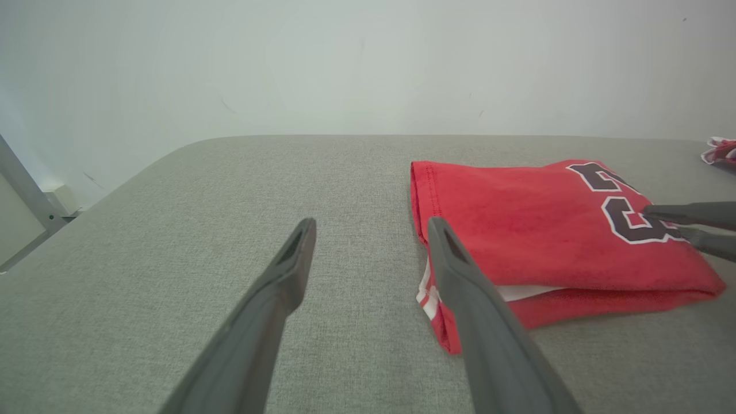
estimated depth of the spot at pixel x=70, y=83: 24.4 in
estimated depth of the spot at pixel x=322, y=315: 8.1 in
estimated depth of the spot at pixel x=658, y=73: 21.9 in
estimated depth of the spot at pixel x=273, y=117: 25.7 in
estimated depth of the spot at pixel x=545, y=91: 23.3 in
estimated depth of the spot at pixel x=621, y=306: 7.5 in
